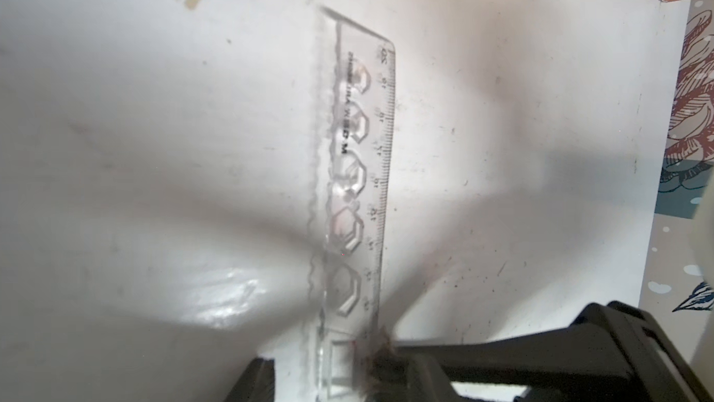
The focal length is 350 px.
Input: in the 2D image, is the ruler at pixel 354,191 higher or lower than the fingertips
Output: Higher
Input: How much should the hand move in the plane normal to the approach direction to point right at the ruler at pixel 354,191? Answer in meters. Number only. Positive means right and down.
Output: (0.003, -0.033)
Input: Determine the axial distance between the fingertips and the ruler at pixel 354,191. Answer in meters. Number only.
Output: 0.034
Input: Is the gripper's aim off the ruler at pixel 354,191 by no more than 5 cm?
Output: Yes
